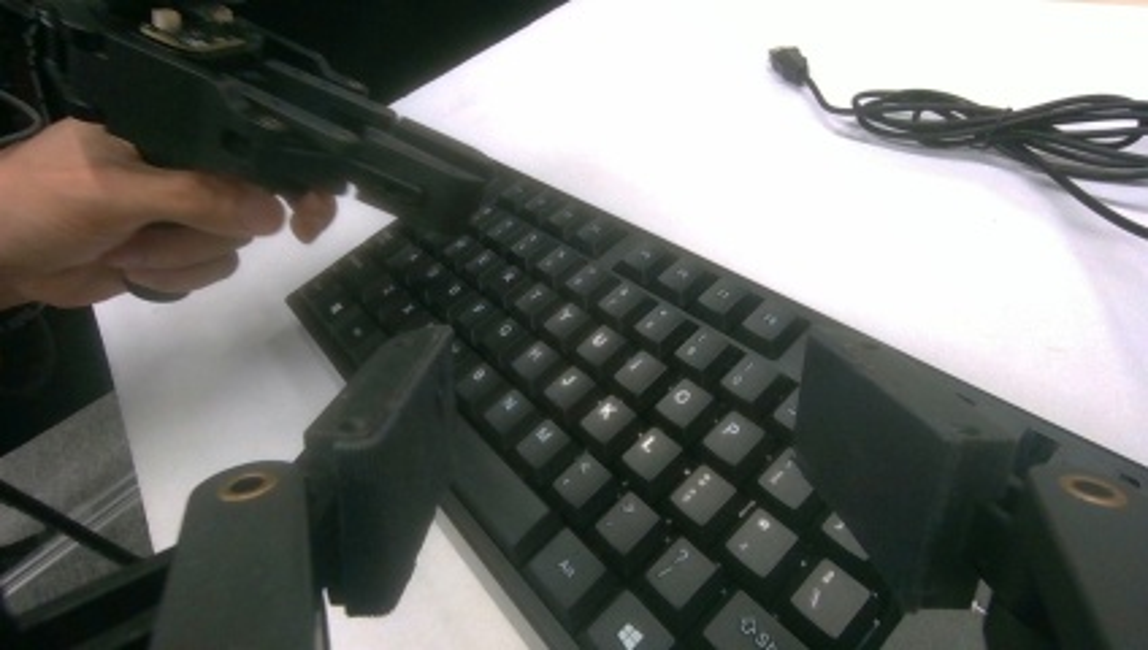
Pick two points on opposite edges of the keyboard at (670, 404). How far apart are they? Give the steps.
Actual size ~ 12.5 cm
Edge pixels: (476, 553), (799, 307)
Size in the image = sqrt((799 - 476)**2 + (553 - 307)**2) = 406 px
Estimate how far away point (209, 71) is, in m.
0.18
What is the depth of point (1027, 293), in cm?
19.9
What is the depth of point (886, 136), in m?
0.28
